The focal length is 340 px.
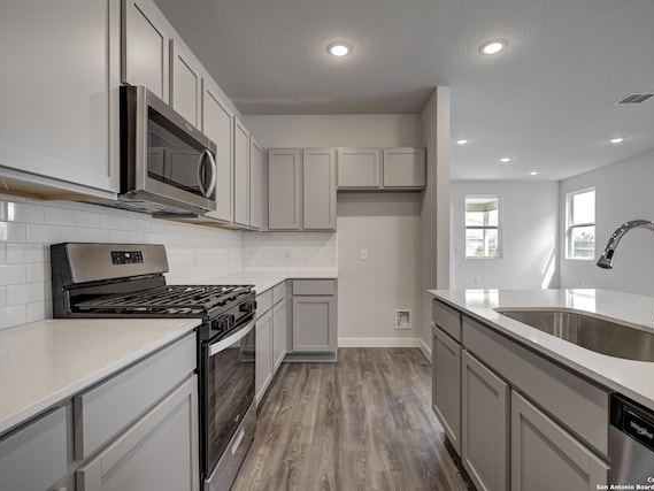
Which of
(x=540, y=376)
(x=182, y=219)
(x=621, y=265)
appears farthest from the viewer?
(x=621, y=265)

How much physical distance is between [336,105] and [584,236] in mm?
6257

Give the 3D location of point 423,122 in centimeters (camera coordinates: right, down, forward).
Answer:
(106, -135, 371)

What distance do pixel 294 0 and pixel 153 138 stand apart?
136cm

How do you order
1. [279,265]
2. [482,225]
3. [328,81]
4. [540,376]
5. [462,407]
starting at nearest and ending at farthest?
[540,376]
[462,407]
[328,81]
[279,265]
[482,225]

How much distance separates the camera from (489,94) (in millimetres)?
3344

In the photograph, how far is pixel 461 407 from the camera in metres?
1.63

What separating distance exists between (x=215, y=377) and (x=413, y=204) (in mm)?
3048

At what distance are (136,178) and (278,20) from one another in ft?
5.37

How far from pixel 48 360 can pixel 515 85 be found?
3.79 m

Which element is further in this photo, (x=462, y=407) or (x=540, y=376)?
(x=462, y=407)

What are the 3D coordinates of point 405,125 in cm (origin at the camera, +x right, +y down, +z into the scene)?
(89, -136, 384)

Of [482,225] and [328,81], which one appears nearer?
[328,81]

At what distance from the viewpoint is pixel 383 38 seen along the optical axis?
96.1 inches

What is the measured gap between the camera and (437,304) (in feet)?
6.72

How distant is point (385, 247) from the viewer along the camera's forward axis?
3906mm

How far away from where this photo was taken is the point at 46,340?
100 centimetres

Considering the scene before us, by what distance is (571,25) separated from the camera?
2274 millimetres

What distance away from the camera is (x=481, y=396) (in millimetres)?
1405

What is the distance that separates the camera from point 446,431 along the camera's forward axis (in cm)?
186

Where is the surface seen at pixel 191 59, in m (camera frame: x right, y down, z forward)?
(-0.78, -1.07, 1.95)

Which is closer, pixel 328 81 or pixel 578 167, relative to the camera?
pixel 328 81

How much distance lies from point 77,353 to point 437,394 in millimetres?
1858
